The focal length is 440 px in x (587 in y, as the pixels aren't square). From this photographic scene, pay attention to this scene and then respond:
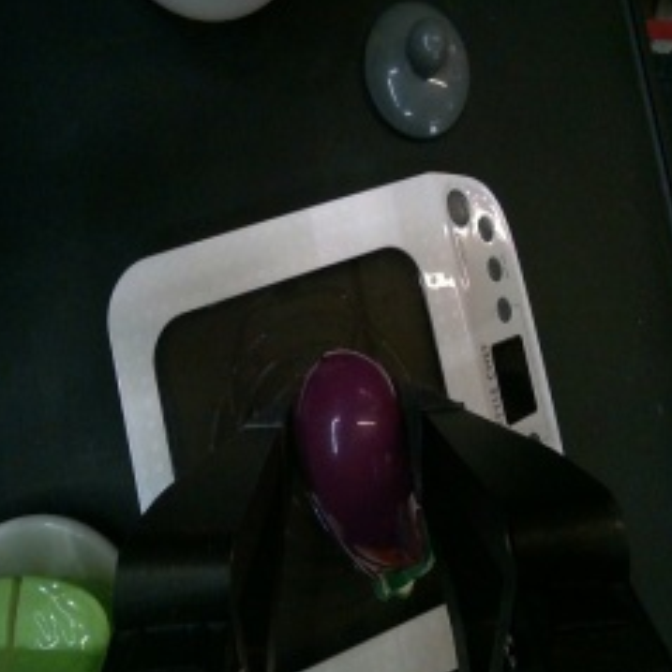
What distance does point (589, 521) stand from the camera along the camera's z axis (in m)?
0.072

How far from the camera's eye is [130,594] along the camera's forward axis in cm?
6.9

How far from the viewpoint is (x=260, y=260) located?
0.617 ft

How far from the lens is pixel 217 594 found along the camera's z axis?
0.228 feet

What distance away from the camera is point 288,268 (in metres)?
0.190

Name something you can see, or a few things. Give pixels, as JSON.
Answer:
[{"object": "stove", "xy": [260, 254]}, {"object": "purple eggplant", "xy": [352, 445]}]

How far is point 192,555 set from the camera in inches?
2.80

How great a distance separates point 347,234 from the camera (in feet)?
0.638

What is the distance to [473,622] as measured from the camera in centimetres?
10.0
